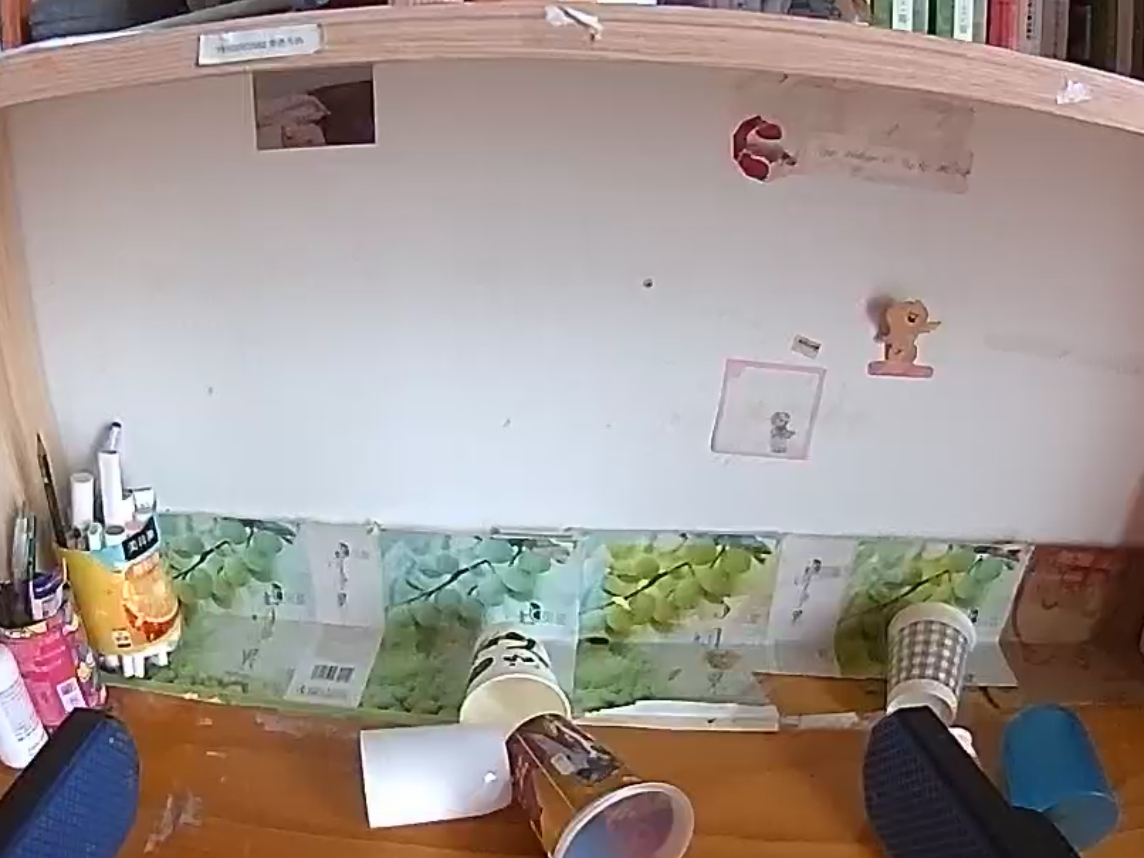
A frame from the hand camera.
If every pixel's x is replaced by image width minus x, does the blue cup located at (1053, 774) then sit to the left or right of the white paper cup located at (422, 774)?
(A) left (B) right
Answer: A
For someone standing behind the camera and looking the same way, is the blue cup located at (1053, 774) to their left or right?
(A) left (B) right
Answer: B
